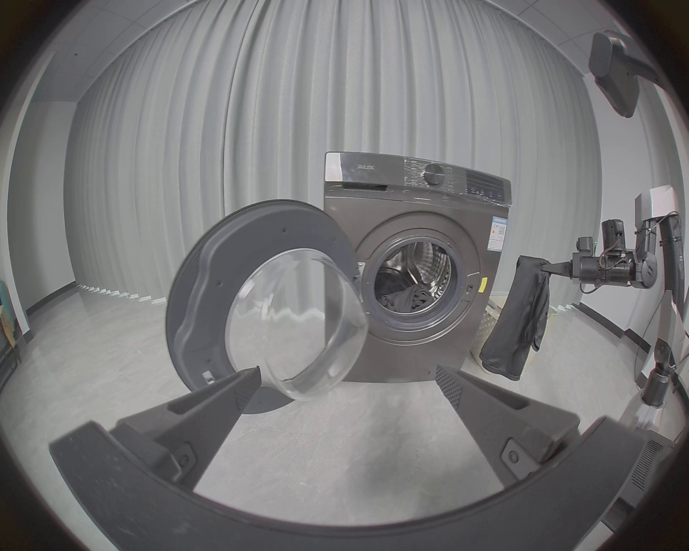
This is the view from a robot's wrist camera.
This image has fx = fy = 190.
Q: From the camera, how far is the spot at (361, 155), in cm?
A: 44.8 centimeters
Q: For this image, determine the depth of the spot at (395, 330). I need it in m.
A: 0.627 meters
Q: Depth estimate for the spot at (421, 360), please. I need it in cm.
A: 67.2 centimeters
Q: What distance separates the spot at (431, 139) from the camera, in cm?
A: 84.4 centimeters
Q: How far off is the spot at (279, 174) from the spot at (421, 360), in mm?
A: 1156 millimeters
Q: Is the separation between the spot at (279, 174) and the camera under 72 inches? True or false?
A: true
